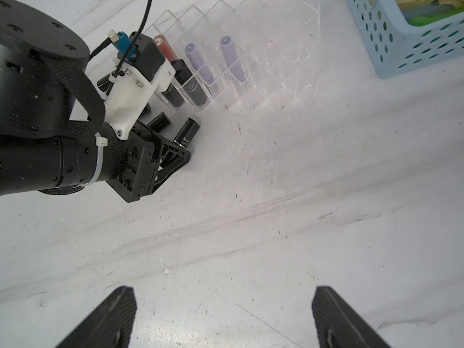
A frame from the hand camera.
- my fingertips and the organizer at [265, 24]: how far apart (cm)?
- My estimate: 36.4 cm.
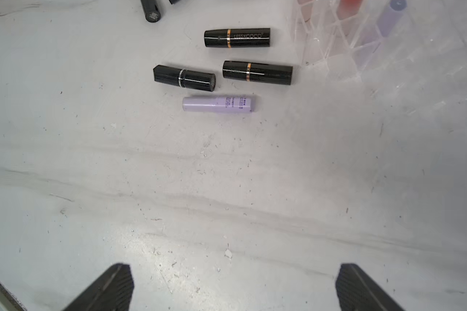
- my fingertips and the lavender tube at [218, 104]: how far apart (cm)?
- My estimate: 20.2 cm.
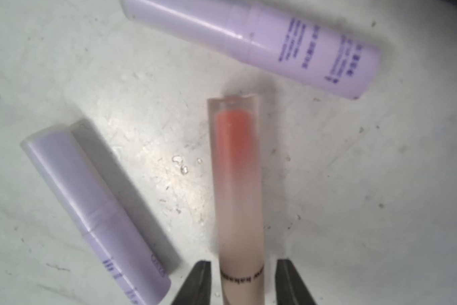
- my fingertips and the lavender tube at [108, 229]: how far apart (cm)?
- My estimate: 5.9 cm.
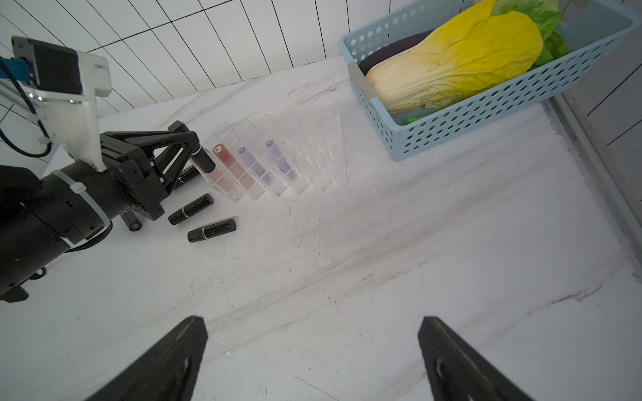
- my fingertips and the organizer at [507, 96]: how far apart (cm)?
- My estimate: 36.3 cm.
